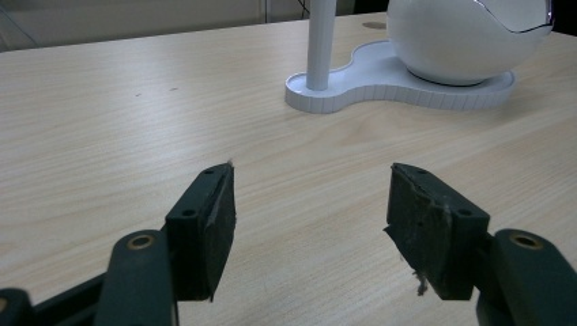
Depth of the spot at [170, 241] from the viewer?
That's 2.7 inches.
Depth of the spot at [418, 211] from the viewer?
That's 3.3 inches.
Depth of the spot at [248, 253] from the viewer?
That's 5.7 inches.
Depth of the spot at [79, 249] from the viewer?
That's 5.7 inches.
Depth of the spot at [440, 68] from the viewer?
That's 10.1 inches.
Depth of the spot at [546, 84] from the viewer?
That's 12.6 inches.
